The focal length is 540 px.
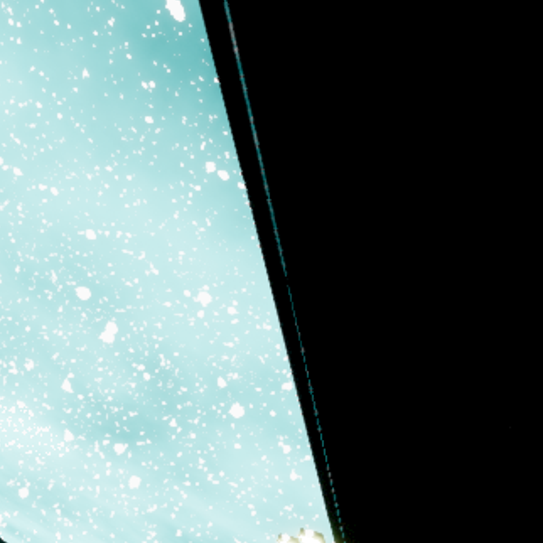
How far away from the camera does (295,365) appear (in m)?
3.15

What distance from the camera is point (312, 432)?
355cm

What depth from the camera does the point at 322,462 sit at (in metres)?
3.77

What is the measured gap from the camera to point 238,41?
2059 millimetres

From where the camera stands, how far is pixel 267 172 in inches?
92.7
